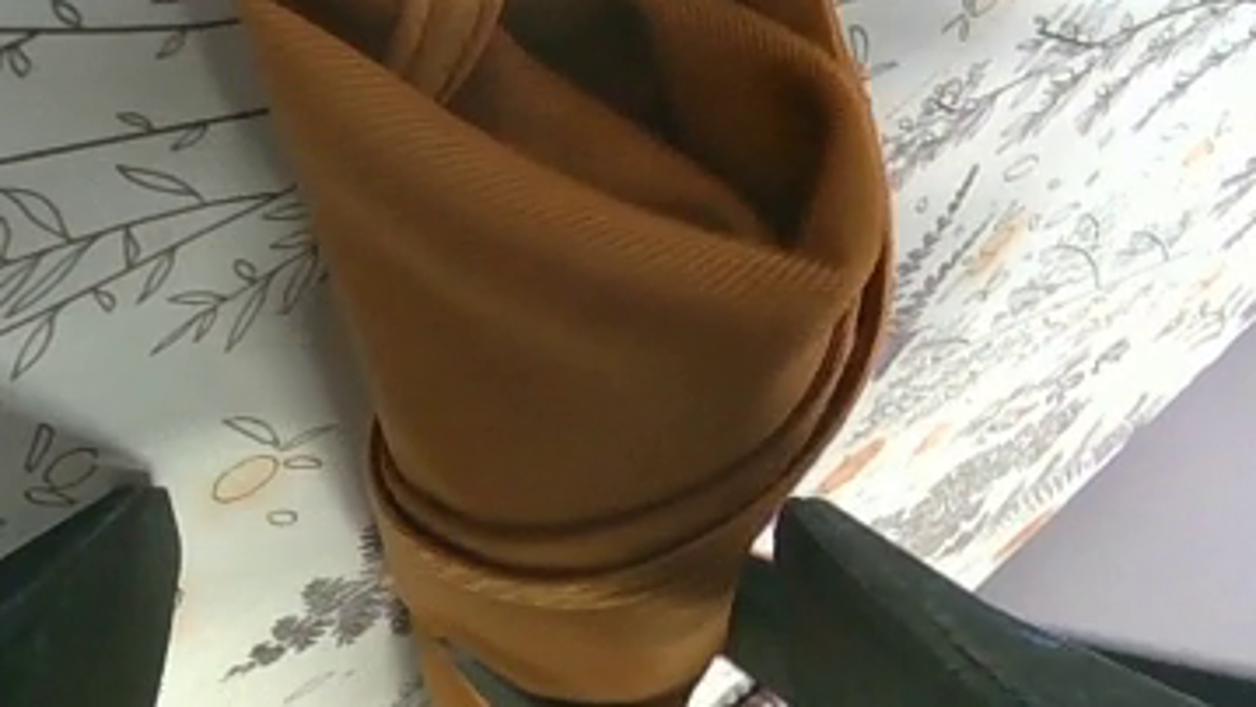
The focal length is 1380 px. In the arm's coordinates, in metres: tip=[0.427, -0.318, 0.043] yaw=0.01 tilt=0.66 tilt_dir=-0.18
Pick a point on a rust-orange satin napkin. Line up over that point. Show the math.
Rust-orange satin napkin: at (572, 117)
Where the gripper would land: (459, 512)
Error right in the image ≈ 0.014 m
Error up in the image ≈ 0.051 m
Image right, in the arm's axes = (cos(yaw), sin(yaw)) = (cos(0.01), sin(0.01)) = (1.000, 0.010)
Image up, in the arm's axes = (-sin(yaw), cos(yaw)) = (-0.010, 1.000)
Move = error right × image right + error up × image up = 0.014 × (1.000, 0.010) + 0.051 × (-0.010, 1.000) = (0.013, 0.051) m
Goal = tip + move = (0.427, -0.318) + (0.013, 0.051) = (0.440, -0.267) m
Distance to move = √(0.013² + 0.051²) = 0.053 m
Lined up before the move (within 0.02 m)? 0.053 ≥ 0.02, so no
